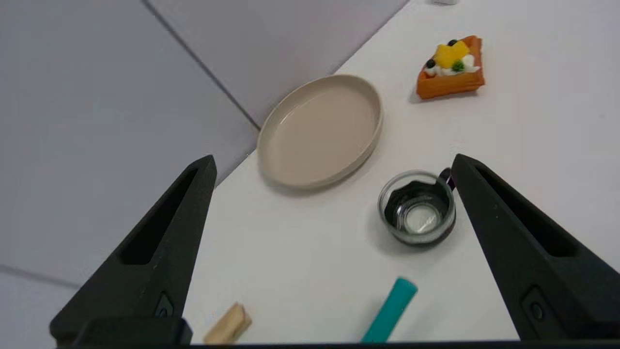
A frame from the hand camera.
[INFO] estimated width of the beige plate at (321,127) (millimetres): 208
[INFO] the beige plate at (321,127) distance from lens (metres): 0.510
